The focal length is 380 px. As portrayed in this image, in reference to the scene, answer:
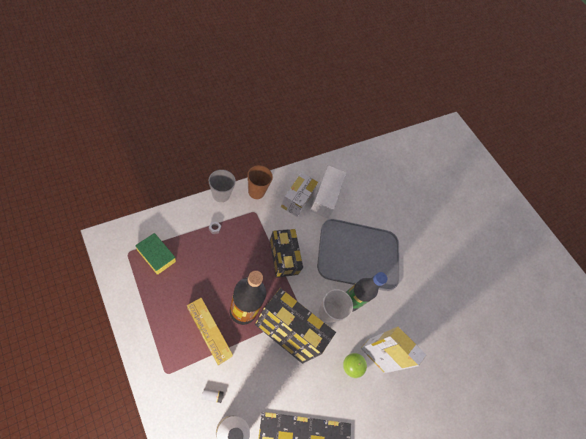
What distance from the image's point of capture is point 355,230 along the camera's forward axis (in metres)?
1.23

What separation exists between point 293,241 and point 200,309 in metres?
0.32

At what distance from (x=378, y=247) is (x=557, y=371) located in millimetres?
659

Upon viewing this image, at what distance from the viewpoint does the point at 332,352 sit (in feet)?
3.43

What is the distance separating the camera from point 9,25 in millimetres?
2193

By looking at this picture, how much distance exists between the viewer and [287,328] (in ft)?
2.84

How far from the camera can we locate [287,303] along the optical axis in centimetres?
87.7

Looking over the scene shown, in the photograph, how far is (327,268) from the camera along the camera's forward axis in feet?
3.78

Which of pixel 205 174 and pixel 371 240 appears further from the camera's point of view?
pixel 205 174

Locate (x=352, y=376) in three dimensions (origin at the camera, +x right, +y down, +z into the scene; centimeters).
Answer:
(15.7, 41.4, 99.1)

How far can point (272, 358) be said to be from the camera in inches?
39.58

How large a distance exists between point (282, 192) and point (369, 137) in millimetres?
1309

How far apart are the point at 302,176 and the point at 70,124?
58.28 inches

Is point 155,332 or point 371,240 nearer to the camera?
point 155,332

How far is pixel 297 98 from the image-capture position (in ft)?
7.85

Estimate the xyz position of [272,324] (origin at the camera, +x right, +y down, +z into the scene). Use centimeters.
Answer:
(-4.9, 25.6, 91.6)

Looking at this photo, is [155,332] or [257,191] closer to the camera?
[155,332]

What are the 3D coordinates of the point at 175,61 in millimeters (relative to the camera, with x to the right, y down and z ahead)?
(-726, -975, 2325)

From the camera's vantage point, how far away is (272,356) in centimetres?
100.8

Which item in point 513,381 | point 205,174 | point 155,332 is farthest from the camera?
point 205,174

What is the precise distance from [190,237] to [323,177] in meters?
0.46

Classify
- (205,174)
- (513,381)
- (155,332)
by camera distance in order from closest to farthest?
(155,332) → (513,381) → (205,174)

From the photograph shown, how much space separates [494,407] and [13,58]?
9.072 feet
